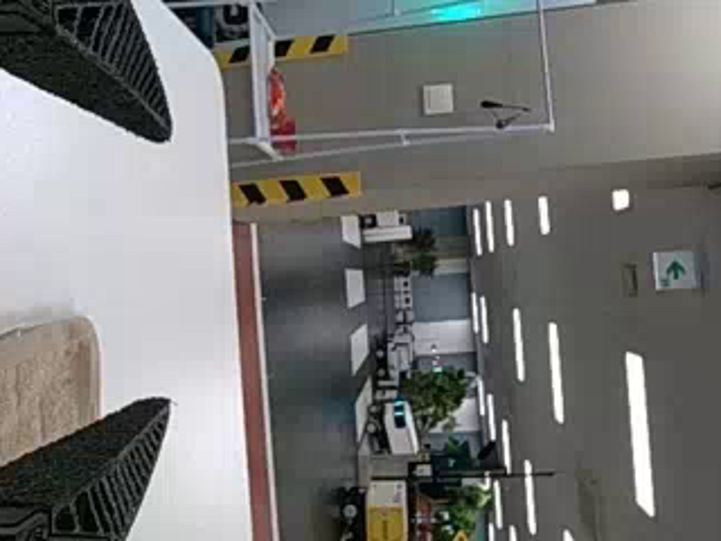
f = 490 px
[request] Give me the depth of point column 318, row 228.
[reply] about 5.26 m
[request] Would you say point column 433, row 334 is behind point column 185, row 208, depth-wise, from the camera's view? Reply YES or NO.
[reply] YES
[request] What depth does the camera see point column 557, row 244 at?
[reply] about 5.88 m
